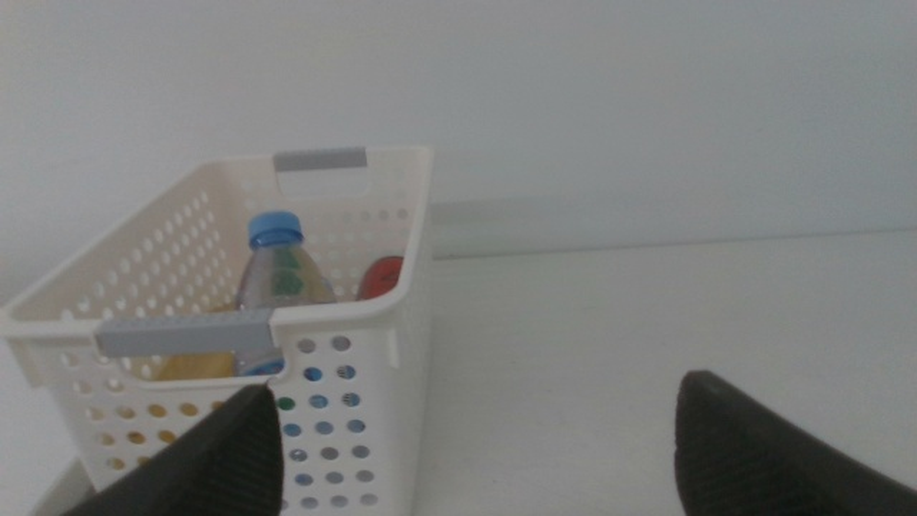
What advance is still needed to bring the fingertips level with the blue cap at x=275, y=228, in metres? Around 0.280 metres forward.
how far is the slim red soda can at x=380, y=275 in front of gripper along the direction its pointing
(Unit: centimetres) About 34.3 centimetres, forward only.
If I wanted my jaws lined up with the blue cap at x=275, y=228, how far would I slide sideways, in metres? It comes to 0.116 metres to the left.
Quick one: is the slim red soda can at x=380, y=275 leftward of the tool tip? yes
